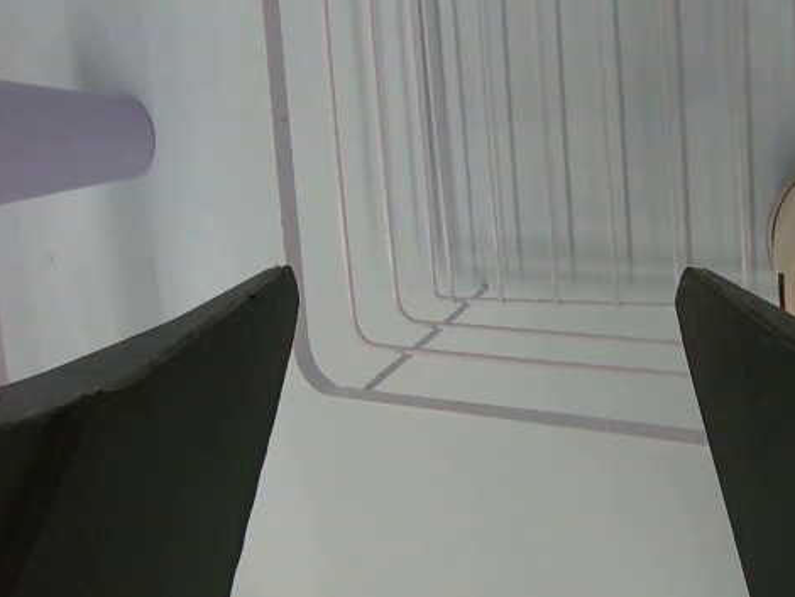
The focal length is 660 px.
If the robot shifts sideways to the camera's right, does it go away from or toward the lilac cup at (44,144)?

Away from

Measuring the lilac cup at (44,144)'s sideways offset from the gripper along the camera's right-to-left axis, is it negative or positive?

Positive

